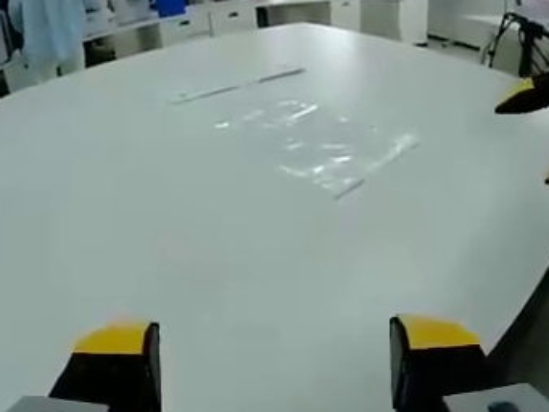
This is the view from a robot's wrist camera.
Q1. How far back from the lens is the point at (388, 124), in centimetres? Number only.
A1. 45.1

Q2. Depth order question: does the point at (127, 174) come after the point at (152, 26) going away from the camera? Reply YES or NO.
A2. NO

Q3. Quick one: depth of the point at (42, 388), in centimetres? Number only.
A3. 16.9

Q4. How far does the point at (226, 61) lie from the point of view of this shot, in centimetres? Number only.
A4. 77.4

